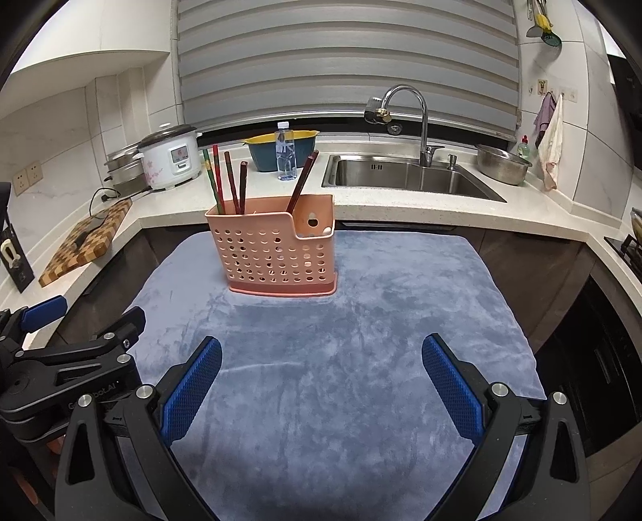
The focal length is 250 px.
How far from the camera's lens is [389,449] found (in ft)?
0.64

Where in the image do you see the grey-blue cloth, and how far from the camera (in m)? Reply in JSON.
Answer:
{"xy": [341, 360], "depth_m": 0.287}

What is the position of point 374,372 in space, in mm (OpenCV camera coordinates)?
(61, 121, 269)

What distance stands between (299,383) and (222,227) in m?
0.23

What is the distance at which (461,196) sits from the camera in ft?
1.94

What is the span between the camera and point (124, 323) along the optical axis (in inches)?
4.37

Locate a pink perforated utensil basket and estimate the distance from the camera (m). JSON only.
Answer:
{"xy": [277, 249], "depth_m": 0.342}

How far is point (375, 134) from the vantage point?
3.263 ft

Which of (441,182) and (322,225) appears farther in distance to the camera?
(441,182)

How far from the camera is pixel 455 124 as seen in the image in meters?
0.88

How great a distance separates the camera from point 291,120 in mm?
992

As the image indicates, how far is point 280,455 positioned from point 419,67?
1.28 meters

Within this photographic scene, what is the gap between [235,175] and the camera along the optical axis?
809 millimetres

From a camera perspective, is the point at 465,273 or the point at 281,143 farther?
the point at 281,143

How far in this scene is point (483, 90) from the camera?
740 millimetres

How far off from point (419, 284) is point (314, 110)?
919 millimetres

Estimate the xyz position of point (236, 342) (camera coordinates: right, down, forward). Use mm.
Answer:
(-118, 100, 317)

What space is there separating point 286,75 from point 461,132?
0.85m

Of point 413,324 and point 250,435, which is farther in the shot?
point 413,324
